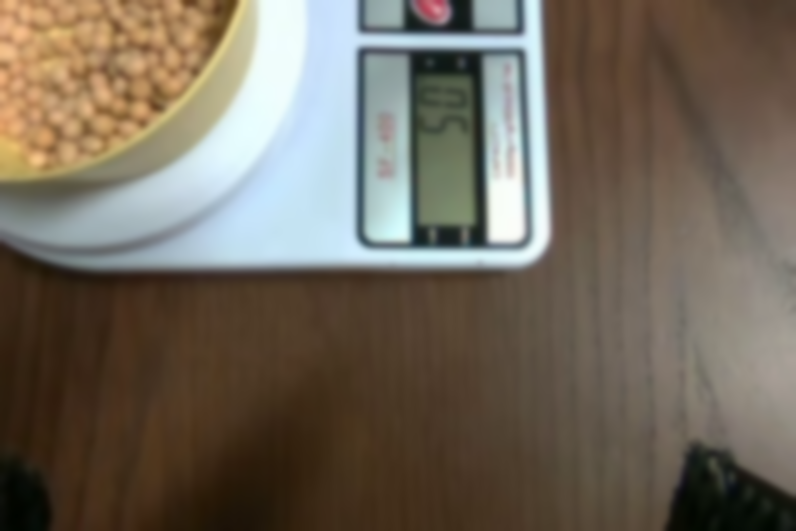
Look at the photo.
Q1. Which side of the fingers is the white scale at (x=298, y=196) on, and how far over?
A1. 2.0 cm to the left.

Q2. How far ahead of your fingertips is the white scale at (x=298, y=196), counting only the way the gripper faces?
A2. 13.1 cm.

